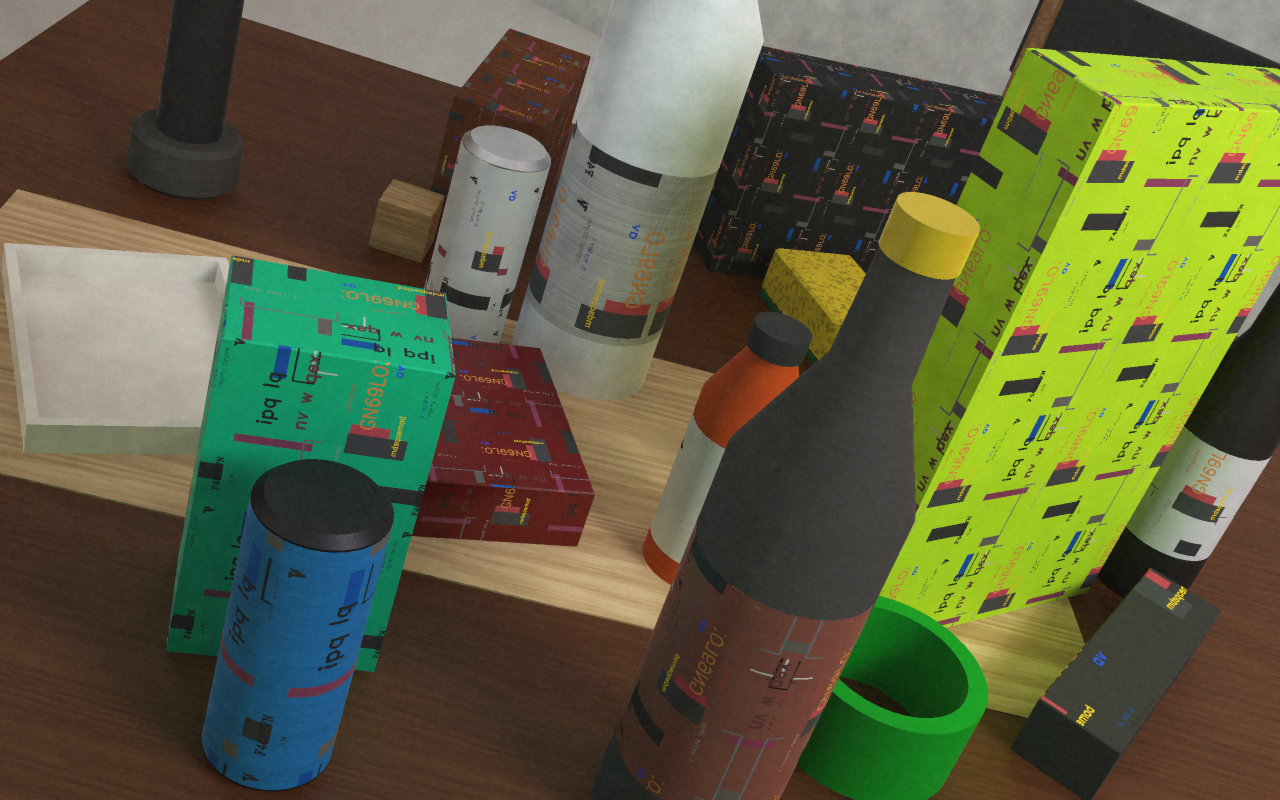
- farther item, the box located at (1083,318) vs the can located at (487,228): The can.
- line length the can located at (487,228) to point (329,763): 35.5 centimeters.
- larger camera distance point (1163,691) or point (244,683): Point (1163,691).
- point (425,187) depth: 111.8 centimeters.
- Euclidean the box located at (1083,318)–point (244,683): 41.9 centimeters.
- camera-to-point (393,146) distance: 116.1 centimeters.
